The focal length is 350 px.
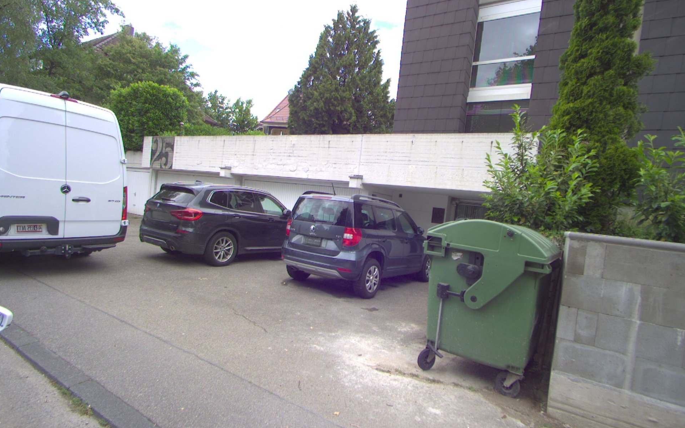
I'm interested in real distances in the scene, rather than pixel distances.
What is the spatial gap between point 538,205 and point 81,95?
26046 millimetres

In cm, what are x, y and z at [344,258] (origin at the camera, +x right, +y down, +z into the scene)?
(3, 68, 556)

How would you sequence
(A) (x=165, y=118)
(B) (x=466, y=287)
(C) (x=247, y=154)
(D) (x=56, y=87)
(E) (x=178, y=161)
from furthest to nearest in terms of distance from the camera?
(D) (x=56, y=87)
(A) (x=165, y=118)
(E) (x=178, y=161)
(C) (x=247, y=154)
(B) (x=466, y=287)

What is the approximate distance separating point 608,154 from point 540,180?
80cm

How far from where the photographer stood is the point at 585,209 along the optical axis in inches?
171

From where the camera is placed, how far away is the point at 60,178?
5.26m

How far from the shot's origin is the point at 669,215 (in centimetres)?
384

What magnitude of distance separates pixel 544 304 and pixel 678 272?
97cm

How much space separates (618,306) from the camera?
257 cm

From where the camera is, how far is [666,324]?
2.43 m

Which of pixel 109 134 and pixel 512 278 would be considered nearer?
pixel 512 278

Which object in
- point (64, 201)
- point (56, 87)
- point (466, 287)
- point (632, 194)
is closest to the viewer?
point (466, 287)

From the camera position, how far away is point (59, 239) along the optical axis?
5297 millimetres

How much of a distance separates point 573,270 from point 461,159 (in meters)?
6.17

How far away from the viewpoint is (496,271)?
290 centimetres

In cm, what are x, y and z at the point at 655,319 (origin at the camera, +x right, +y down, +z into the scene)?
(221, 72, 247)

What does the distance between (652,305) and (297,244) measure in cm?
467

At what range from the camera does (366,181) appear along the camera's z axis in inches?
388

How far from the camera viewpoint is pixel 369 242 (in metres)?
5.71

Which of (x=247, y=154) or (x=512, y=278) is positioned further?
(x=247, y=154)

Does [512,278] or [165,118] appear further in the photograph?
[165,118]

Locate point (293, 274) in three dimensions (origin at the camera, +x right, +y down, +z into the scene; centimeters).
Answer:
(-91, 109, 658)

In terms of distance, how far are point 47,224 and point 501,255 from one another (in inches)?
238
